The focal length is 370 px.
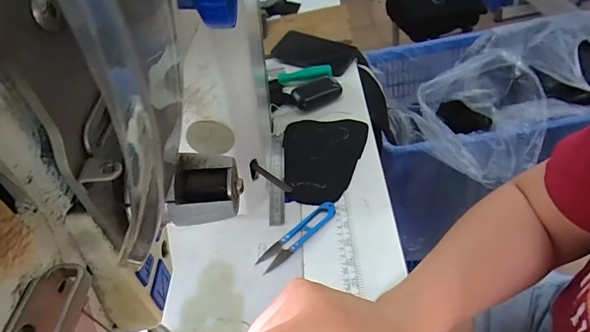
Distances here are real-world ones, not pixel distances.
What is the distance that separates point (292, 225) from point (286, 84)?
31.3 cm

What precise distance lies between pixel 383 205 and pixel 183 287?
0.254m

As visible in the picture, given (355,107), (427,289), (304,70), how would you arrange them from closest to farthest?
1. (427,289)
2. (355,107)
3. (304,70)

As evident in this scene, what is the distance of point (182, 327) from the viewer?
39.1 cm

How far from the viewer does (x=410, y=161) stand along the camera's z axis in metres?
0.796

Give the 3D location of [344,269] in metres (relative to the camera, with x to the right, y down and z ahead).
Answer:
(0.056, 0.117, 0.418)

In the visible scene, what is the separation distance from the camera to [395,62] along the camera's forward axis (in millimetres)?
1174

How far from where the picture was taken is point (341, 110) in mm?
609

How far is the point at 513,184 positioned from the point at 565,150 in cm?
6.4

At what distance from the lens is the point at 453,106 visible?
2.954ft

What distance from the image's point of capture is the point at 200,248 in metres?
0.450

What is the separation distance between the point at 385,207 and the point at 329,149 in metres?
0.128

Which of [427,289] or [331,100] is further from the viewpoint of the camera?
[331,100]

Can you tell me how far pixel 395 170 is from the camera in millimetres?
814

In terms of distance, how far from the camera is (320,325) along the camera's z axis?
0.181 metres

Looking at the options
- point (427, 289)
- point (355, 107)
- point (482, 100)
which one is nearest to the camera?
point (427, 289)

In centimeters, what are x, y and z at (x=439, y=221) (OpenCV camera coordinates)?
(34.9, 13.5, 87.9)

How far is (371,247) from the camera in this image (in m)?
0.431

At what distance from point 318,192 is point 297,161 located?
64 mm

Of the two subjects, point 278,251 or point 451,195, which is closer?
point 278,251

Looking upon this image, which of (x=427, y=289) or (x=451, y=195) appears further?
(x=451, y=195)

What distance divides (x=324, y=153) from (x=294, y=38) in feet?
1.139

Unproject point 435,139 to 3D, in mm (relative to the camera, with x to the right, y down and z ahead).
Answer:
(293, -56, 757)
